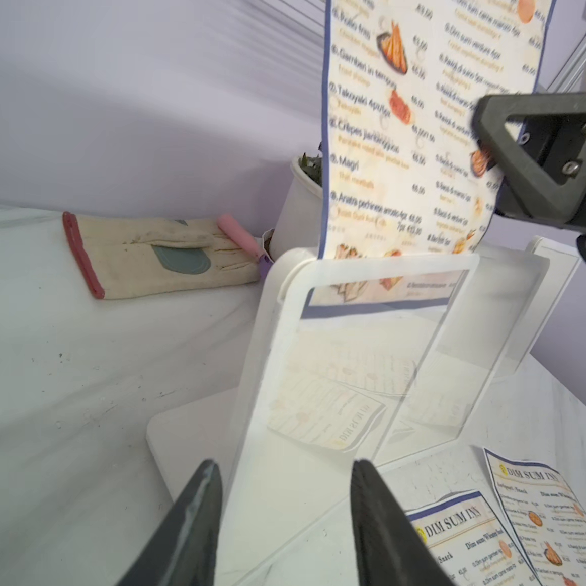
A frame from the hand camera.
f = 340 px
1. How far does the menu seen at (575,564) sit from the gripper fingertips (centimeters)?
43.6
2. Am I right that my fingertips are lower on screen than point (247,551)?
no
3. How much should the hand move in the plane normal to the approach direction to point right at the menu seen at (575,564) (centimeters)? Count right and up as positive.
(28.9, -30.2)
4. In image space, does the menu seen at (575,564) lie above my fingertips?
no
